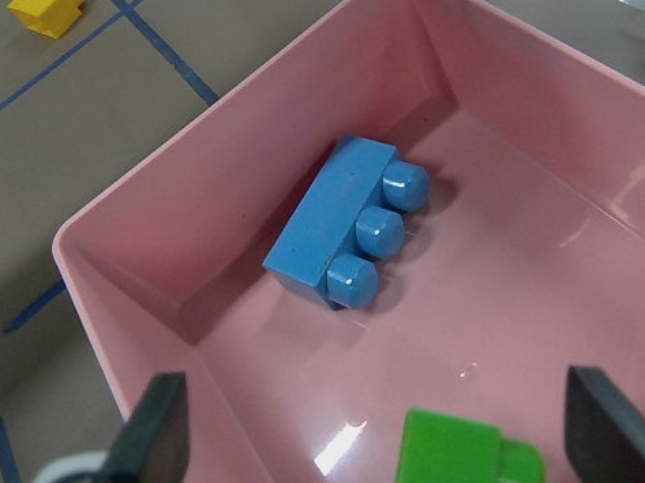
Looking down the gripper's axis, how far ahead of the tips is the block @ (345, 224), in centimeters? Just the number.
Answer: 18.9
